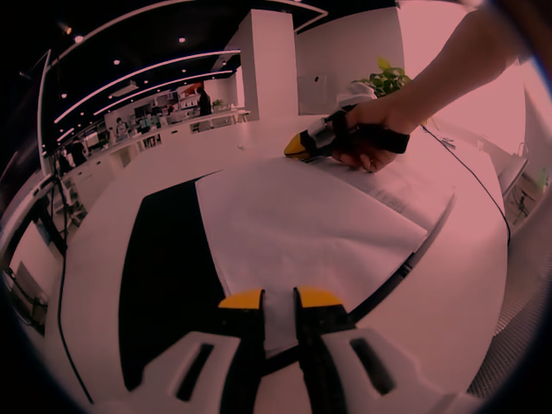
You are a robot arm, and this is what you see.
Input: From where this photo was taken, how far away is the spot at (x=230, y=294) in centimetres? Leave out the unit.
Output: 12.1
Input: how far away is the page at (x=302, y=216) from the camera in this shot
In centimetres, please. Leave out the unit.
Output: 18.8
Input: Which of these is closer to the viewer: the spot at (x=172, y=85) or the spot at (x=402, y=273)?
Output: spot at (x=402, y=273)
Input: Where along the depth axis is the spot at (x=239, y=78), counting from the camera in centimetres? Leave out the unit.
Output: 533.6
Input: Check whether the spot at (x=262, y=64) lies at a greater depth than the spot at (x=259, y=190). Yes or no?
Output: yes
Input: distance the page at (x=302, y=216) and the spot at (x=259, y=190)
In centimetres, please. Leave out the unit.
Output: 8.4
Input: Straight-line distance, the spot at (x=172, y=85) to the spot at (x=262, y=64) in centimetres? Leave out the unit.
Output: 502.6
